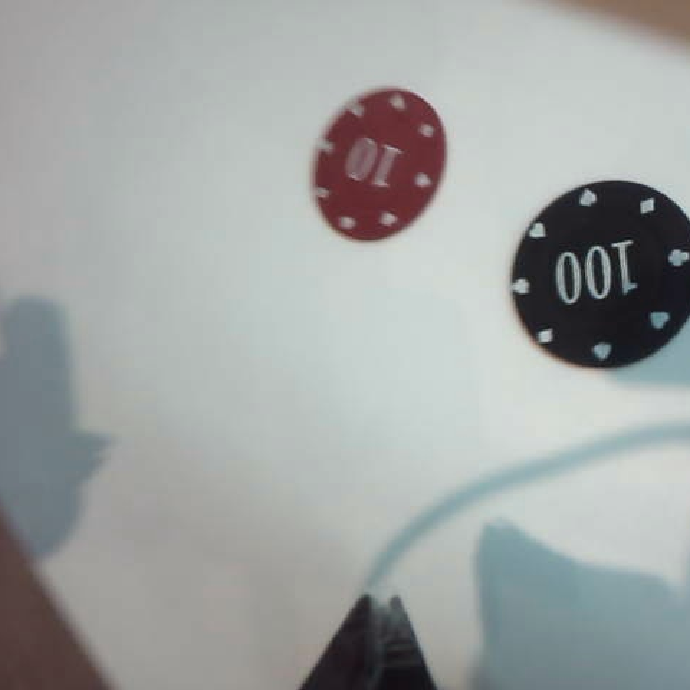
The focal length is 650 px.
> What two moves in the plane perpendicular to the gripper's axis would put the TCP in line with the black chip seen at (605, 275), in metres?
The alignment correction needed for the black chip seen at (605, 275) in the gripper frame is 0.041 m to the right and 0.024 m up.
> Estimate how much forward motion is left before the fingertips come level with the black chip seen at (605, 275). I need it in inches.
To be level with the black chip seen at (605, 275), the gripper must still advance 2.3 in.
